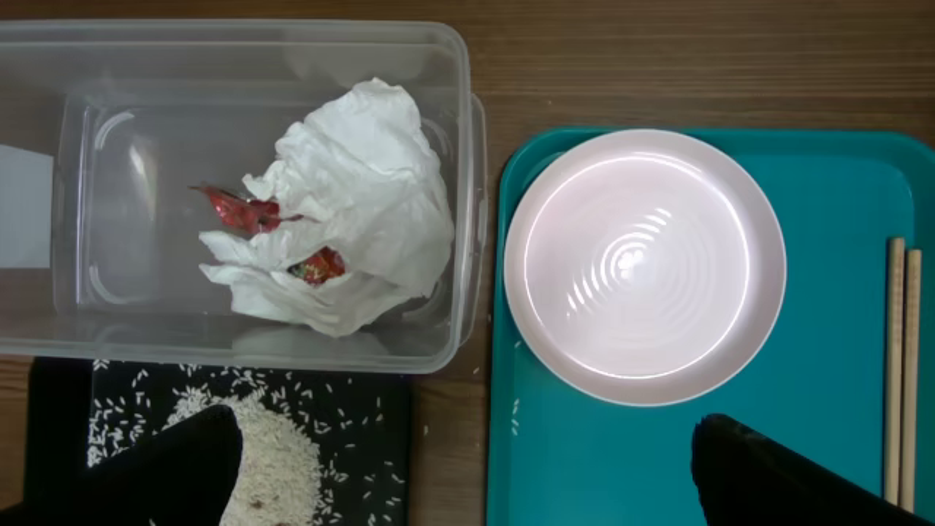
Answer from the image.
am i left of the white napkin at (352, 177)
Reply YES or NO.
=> NO
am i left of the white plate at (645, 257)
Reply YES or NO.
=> YES
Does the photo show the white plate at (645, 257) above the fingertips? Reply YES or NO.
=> YES
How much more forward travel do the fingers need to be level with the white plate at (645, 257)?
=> 230 millimetres
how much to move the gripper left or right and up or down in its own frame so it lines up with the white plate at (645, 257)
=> right by 124 millimetres, down by 70 millimetres
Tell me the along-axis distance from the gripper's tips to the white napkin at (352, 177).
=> 246 millimetres
